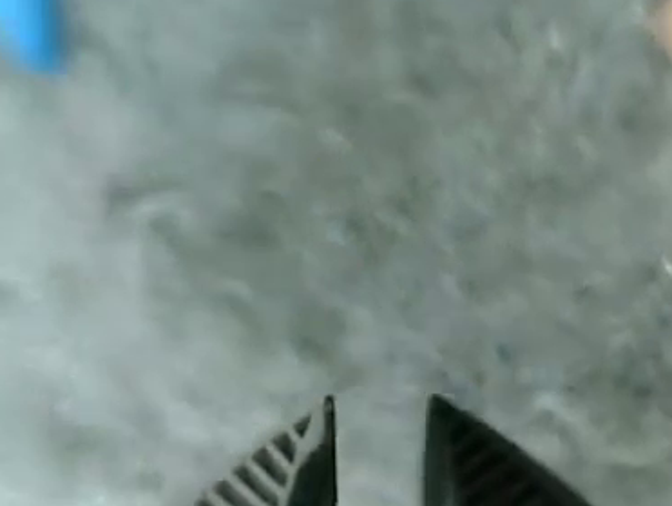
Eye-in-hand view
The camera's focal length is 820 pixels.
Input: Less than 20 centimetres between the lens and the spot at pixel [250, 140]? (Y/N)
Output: Y
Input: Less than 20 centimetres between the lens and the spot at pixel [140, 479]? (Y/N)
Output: Y
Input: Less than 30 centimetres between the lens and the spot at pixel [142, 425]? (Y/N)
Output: Y
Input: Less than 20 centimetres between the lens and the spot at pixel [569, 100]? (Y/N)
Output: Y
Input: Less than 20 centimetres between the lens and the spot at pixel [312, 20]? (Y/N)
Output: Y
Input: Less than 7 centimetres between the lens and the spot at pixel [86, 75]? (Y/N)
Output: N
